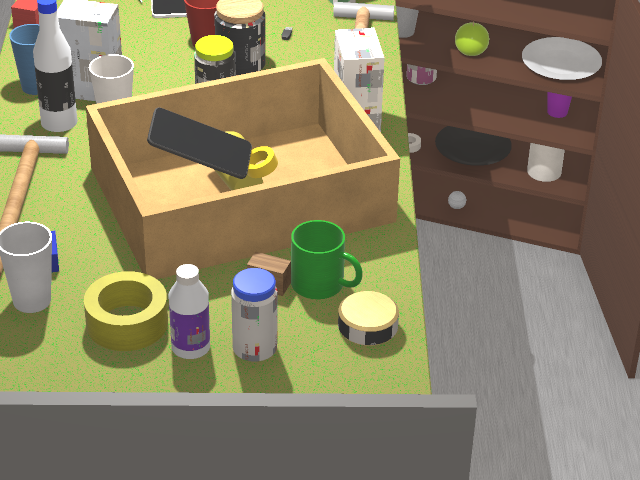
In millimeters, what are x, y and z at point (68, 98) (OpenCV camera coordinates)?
(-410, -231, 2565)

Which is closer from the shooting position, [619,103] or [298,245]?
[298,245]

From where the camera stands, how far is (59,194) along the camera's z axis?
2.461 m

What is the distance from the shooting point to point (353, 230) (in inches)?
94.38

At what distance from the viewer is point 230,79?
2.507 meters

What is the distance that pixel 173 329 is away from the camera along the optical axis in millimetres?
2152

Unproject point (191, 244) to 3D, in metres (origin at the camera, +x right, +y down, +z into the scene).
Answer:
(-0.187, 0.007, 2.290)

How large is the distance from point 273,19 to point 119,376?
0.969 m

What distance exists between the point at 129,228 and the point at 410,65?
5.421 feet

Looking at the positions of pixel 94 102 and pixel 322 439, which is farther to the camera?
pixel 94 102

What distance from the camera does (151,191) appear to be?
2.466 m

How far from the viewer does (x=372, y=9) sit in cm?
287.7

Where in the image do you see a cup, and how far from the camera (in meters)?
(111, 77), 2.545 meters

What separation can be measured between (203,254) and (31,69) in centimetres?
54.9

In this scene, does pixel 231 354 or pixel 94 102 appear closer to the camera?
pixel 231 354

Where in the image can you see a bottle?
(189, 314)

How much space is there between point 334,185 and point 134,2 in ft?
2.590

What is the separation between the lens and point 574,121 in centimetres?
376.0

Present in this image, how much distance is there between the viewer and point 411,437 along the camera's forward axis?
172.7cm
